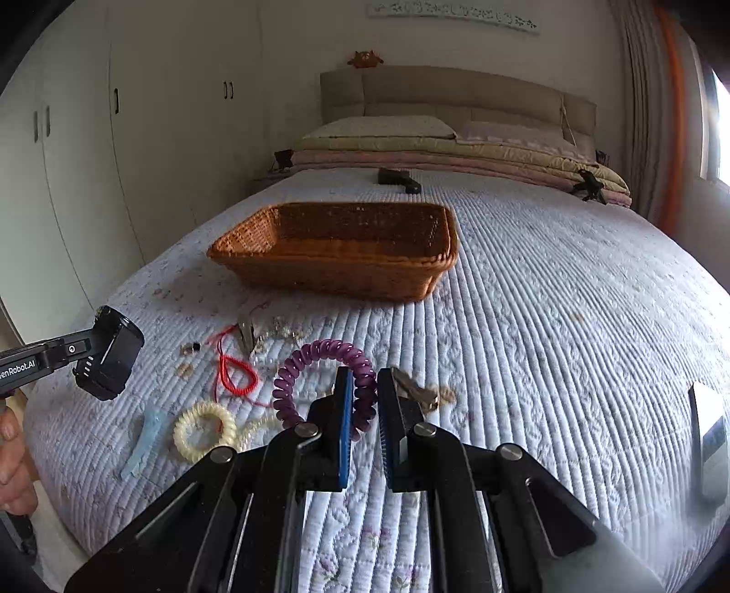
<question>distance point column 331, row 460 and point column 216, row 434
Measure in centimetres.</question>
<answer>It's about 16.3 centimetres.</answer>
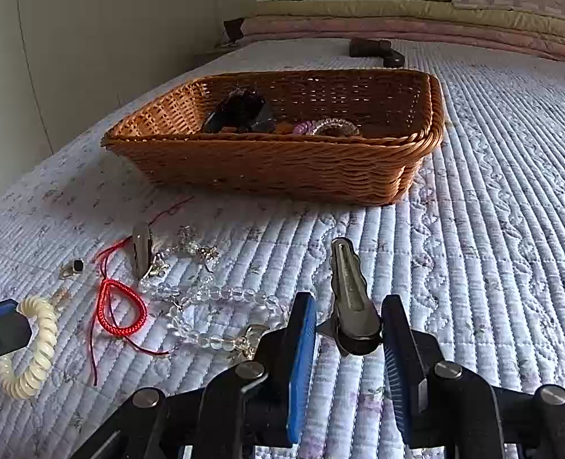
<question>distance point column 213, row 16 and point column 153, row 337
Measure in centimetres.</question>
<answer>It's about 214.8 centimetres.</answer>
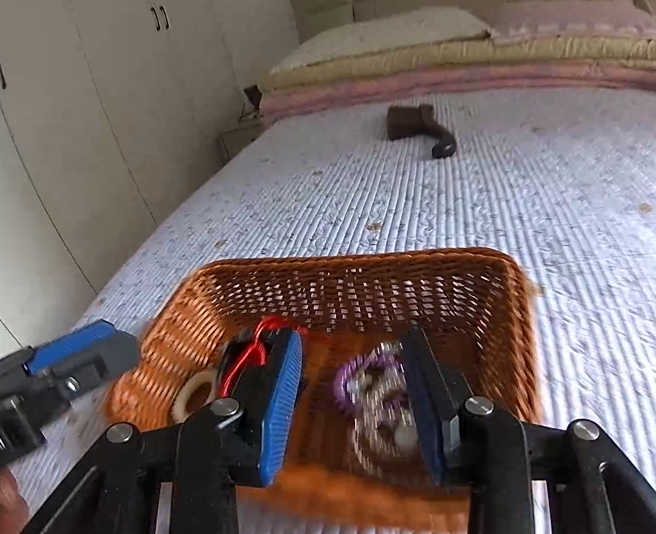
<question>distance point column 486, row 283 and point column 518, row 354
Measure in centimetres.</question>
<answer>It's about 7.6 centimetres.</answer>
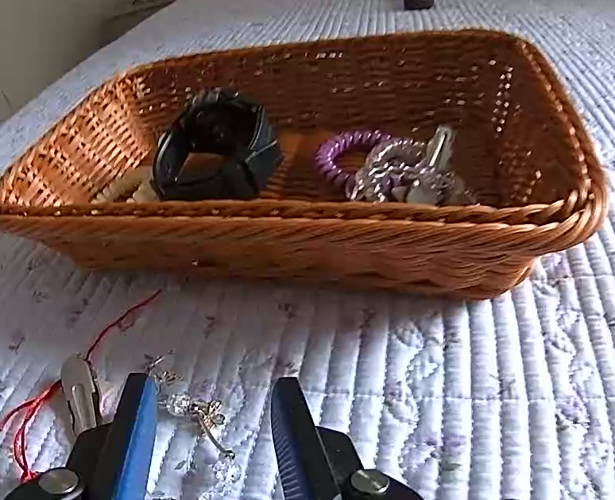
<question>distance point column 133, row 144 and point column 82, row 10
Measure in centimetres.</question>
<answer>It's about 157.7 centimetres.</answer>
